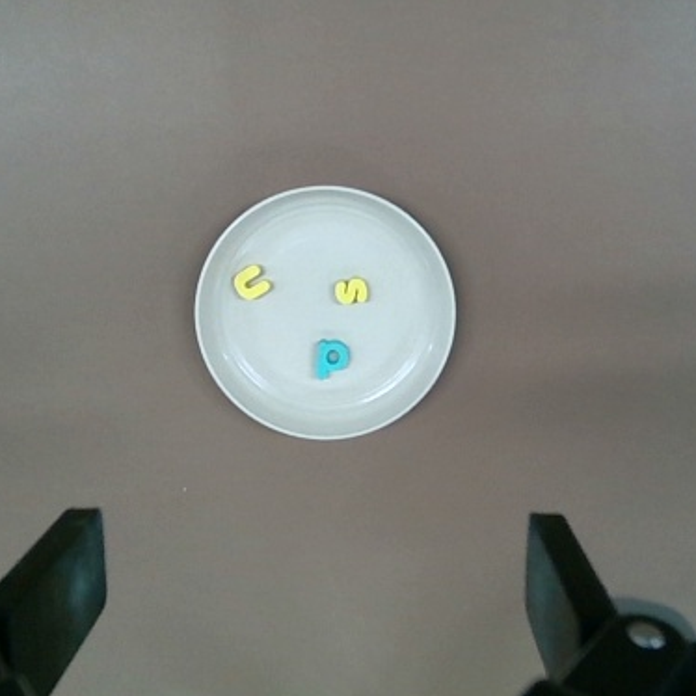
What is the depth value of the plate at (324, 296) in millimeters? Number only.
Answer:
563
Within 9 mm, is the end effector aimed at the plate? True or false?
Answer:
false
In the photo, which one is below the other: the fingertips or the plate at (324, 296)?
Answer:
the fingertips
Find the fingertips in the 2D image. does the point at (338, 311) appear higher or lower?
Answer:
higher
